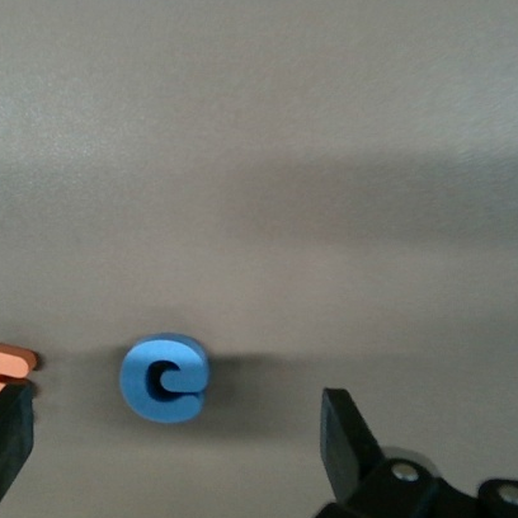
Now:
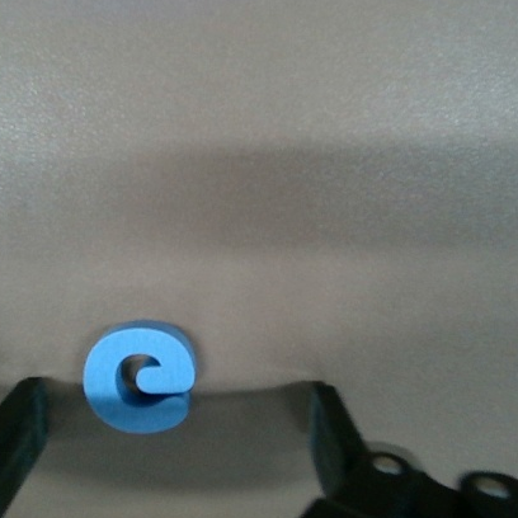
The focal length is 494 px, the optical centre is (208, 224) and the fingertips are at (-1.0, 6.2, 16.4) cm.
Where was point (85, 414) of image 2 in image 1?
[122, 403]
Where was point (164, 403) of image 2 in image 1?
[183, 399]
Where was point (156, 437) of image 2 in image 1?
[177, 424]
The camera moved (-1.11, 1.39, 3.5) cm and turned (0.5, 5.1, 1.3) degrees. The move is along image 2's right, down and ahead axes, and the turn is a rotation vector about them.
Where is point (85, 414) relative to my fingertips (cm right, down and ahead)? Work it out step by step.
Same point in image 1: (122, 403)
Lens distortion: small
Corrected for the turn = (122, 403) rotated by (-0.5, -5.1, -1.3) degrees = (80, 414)
Parallax in x = 80 − 85 = -5 px, too small to triangulate
Depth ≈ 14.9 cm
Right of the camera = (x − centre x) × depth ÷ focal length = (85 − 208) × 14.9 ÷ 494 = -3.7 cm
Down from the camera = (y − centre y) × depth ÷ focal length = (414 − 224) × 14.9 ÷ 494 = 5.7 cm
Offset = (right, down, depth) − fingertips = (-3.7, 5.7, 14.9) − (-1.0, 6.2, 16.4) = (-2.7, -0.5, -1.5) cm
Between the fingers? maybe
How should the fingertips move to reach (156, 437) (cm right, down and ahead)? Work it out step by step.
Same point in image 1: (177, 424)
Lens distortion: small
Corrected for the turn = (177, 424) rotated by (-0.5, -5.1, -1.3) degrees = (137, 432)
Parallax in x = 137 − 156 = -19 px
Pixels from centre = 137 − 208 = -71 px
Depth = (focal length × move right − pixels from centre × move ahead) ÷ parallax = (494 × (-1.11) − (-71) × 3.5) ÷ (-19) = (-548.34 − (-248.5)) ÷ (-19) = -299.84 ÷ (-19) = 15.8 cm
Right of the camera = (x − centre x) × depth ÷ focal length = (156 − 208) × 15.8 ÷ 494 = -1.7 cm
Down from the camera = (y − centre y) × depth ÷ focal length = (437 − 224) × 15.8 ÷ 494 = 6.8 cm
Offset = (right, down, depth) − fingertips = (-1.7, 6.8, 15.8) − (-1.0, 6.2, 16.4) = (-0.7, 0.6, -0.6) cm
Between the fingers? yes
